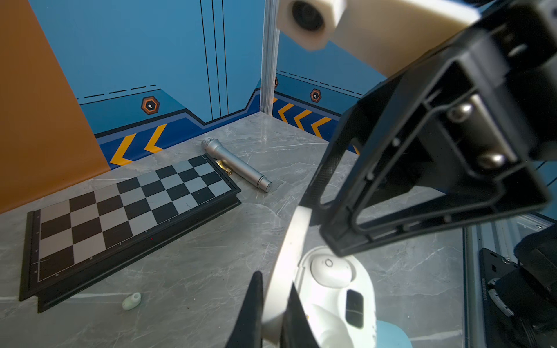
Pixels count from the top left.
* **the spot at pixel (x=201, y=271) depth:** 31.7 cm
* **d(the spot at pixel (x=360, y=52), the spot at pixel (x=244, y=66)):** 66.5 cm
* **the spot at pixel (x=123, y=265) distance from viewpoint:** 30.8 cm
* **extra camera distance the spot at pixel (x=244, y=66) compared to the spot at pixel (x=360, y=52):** 58.3 cm
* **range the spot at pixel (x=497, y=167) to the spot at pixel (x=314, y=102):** 70.3 cm
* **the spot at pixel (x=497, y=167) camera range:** 7.3 cm
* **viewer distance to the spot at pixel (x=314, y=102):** 73.1 cm
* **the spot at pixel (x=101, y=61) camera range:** 40.5 cm
